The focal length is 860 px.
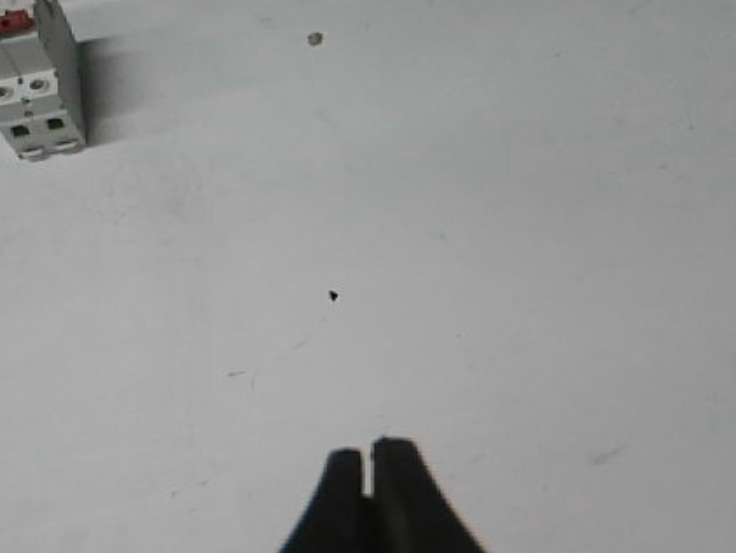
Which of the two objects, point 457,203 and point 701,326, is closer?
point 701,326

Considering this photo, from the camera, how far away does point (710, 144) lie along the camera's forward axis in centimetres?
43.6

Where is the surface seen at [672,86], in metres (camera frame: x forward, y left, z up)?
(0.456, -0.160, 0.100)

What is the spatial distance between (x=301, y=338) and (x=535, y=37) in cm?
22.2

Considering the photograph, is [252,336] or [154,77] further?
[154,77]

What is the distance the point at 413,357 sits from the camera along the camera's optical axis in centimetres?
38.2

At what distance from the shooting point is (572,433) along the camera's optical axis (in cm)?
36.1

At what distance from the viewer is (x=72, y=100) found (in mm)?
444

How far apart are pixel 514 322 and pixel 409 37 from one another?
0.187 metres

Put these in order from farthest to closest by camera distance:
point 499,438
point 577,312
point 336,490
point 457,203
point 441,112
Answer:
point 441,112, point 457,203, point 577,312, point 499,438, point 336,490

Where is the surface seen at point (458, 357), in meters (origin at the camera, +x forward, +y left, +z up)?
(0.382, -0.040, -0.036)

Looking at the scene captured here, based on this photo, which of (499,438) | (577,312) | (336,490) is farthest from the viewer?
(577,312)

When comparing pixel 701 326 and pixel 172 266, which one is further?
pixel 172 266

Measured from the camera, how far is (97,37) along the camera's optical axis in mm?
496

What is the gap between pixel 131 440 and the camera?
0.369 meters

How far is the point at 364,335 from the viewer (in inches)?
15.33

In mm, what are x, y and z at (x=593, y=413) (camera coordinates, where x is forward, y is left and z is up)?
(365, -95, -58)

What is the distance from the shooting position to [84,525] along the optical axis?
0.351 meters

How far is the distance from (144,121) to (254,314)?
5.39 inches

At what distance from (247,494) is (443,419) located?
0.088 meters

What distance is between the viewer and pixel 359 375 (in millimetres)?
379

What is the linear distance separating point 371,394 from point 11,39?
0.773 feet
